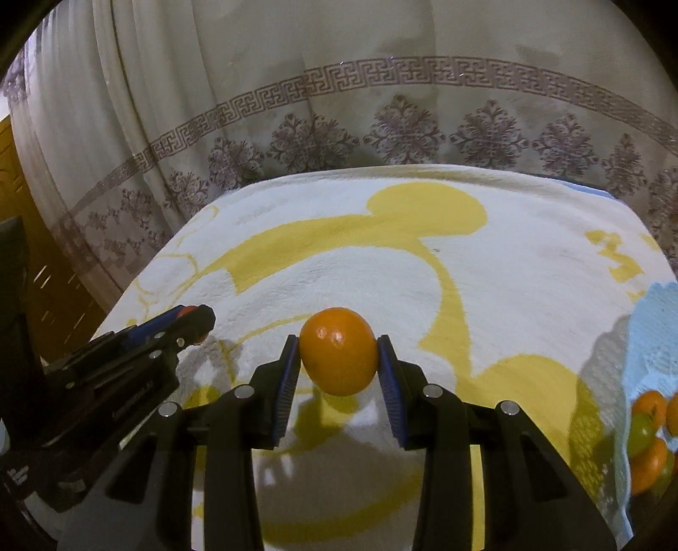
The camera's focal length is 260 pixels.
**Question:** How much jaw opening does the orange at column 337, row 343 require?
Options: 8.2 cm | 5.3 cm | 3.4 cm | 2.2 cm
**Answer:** 3.4 cm

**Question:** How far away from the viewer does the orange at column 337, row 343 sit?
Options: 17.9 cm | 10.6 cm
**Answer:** 10.6 cm

